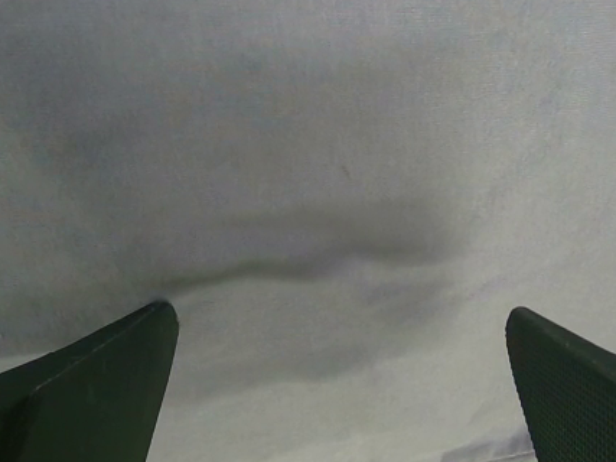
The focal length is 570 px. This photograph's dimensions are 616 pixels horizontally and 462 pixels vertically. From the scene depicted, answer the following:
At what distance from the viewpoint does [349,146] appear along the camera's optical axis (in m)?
0.13

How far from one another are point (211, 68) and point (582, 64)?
87mm

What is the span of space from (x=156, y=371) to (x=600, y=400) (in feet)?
0.32

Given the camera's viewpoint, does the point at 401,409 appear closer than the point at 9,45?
No

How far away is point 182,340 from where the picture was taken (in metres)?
0.16

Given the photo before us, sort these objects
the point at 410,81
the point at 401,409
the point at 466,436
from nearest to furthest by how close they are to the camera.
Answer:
the point at 410,81 < the point at 401,409 < the point at 466,436

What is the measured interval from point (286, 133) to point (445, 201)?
48 millimetres

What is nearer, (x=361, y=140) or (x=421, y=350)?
(x=361, y=140)

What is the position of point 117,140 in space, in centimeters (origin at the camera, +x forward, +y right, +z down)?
(11.9, -3.9, -1.8)

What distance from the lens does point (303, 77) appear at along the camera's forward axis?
120mm

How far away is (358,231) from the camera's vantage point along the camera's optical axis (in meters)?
0.15

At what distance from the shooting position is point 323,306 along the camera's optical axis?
0.16 m

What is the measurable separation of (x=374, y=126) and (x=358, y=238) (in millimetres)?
32

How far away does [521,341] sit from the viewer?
13.3 centimetres

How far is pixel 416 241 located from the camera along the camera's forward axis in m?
0.15

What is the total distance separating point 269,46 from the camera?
0.375 ft

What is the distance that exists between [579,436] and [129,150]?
4.14 inches

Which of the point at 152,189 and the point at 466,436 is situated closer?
the point at 152,189

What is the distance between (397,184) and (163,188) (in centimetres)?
5.6

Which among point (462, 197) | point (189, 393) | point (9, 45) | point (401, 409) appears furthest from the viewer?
point (401, 409)

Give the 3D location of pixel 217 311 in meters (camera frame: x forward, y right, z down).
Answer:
(0.154, -0.024, 0.022)

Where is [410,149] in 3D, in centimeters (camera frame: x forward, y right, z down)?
(13.6, 2.5, -2.0)

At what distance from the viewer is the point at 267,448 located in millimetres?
199
